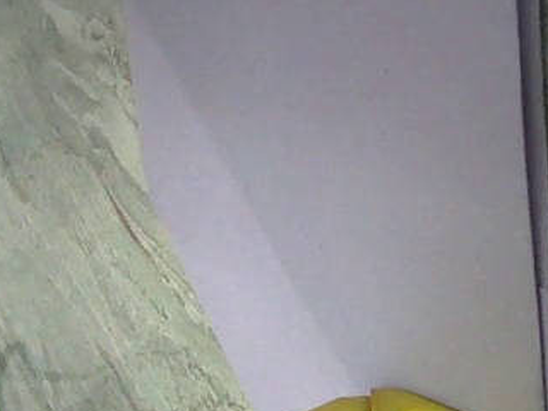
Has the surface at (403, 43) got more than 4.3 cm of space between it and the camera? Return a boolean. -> True
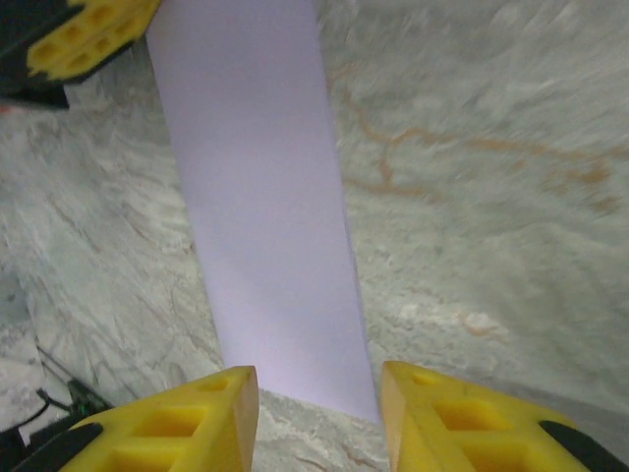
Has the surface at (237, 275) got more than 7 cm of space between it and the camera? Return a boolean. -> True
